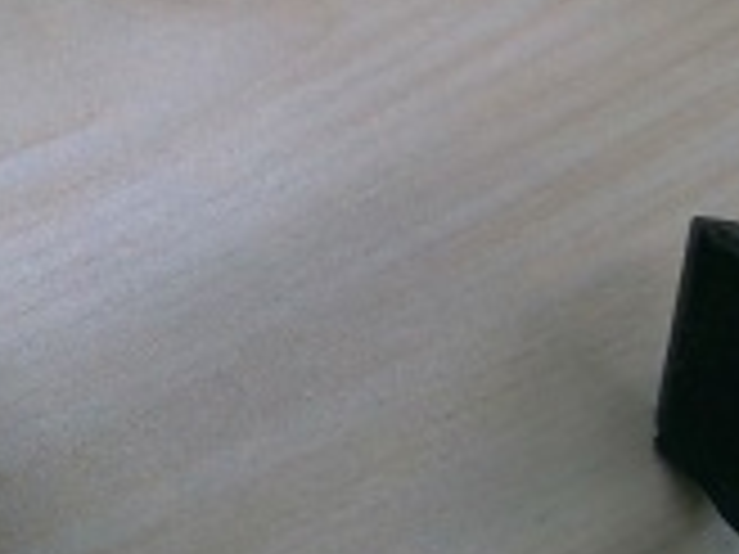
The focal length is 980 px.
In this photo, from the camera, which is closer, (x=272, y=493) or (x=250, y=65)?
(x=272, y=493)

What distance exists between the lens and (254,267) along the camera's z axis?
0.111m

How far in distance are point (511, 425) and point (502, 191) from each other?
0.028m

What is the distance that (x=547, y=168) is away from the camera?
0.401ft

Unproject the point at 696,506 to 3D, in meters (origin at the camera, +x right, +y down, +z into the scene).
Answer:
(0.032, 0.023, 0.108)

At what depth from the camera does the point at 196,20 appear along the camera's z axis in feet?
0.405

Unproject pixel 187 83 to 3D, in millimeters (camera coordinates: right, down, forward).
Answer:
(-23, -24, 119)

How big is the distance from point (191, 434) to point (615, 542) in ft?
0.143

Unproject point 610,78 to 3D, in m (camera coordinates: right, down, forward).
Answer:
(0.029, -0.025, 0.129)

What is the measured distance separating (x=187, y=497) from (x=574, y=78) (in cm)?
7.1

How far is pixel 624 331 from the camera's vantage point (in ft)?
0.377

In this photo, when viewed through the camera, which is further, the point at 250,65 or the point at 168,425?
the point at 250,65

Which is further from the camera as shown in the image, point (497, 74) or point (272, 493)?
point (497, 74)

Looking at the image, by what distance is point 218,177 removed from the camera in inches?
4.51

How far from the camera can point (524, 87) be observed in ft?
0.416

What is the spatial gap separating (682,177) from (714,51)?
0.80 inches

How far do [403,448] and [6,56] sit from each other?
2.66 inches

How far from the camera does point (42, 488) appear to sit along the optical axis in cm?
9.7

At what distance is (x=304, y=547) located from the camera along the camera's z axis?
3.91 inches

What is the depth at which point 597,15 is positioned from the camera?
0.133 metres
